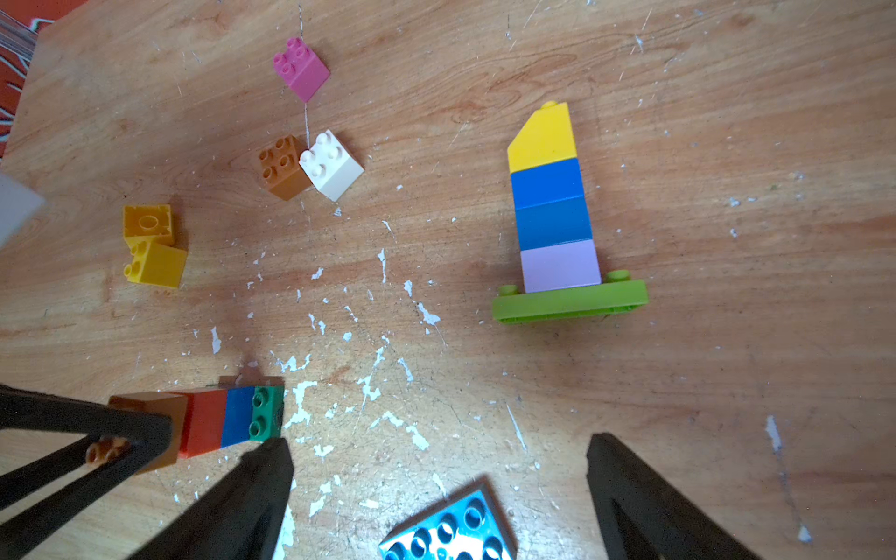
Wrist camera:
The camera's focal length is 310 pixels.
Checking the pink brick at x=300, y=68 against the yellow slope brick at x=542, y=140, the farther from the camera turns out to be the pink brick.
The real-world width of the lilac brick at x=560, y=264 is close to 2 cm.
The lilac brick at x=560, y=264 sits 14 cm from the camera.
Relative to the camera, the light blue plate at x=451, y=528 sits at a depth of 15 cm.
